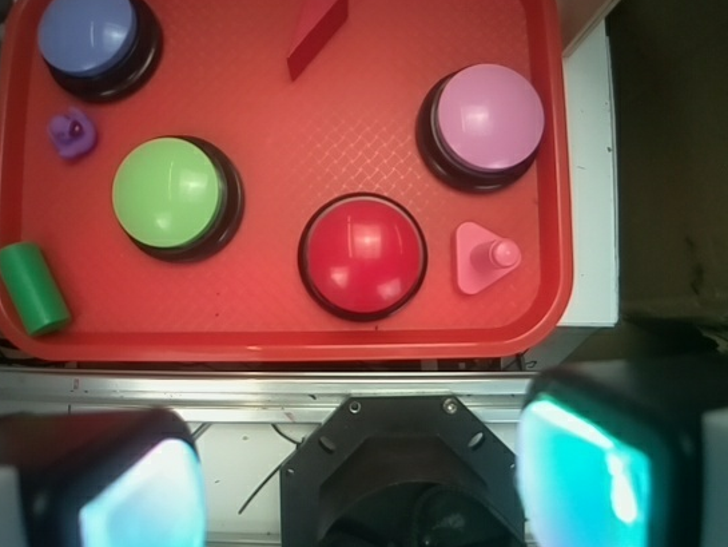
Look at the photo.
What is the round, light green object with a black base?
A push button
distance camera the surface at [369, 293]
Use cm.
approx. 27.5 cm
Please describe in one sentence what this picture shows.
A red tray holding four round, coloured push buttons and several small coloured objects is seen from above, with parts of a gripper along the bottom edge of the view.
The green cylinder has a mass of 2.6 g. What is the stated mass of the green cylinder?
The stated mass of the green cylinder is 2.6 g.
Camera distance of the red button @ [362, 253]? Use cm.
approx. 27.1 cm
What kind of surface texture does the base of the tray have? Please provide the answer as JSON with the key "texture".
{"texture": "fine embossed crosshatch"}
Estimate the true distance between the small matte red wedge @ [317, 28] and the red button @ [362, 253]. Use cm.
approx. 15.5 cm
